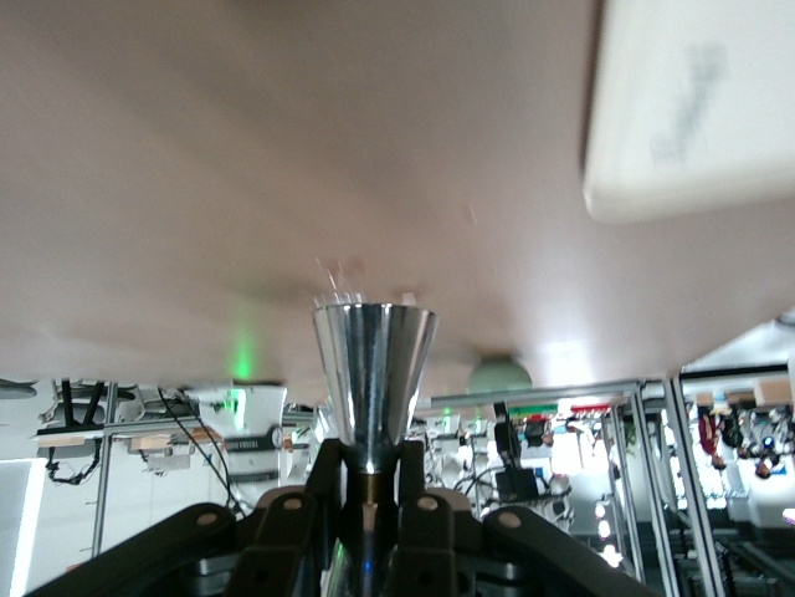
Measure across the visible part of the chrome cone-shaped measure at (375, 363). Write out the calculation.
Actual size ≈ 5.0 cm
Edges: (375, 304), (375, 472)
Size in pixels = 472 - 304 = 168 px
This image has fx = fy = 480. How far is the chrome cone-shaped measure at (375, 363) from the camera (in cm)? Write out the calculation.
Distance = focal length · actual size / size in pixels = 480 · 5.0 / 168 = 14.3 cm
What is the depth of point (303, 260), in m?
0.381
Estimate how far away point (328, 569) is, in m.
0.132
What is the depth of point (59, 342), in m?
0.589
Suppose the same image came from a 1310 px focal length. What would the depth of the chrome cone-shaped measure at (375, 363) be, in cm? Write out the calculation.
Distance = focal length · actual size / size in pixels = 1310 · 5.0 / 168 = 39.0 cm
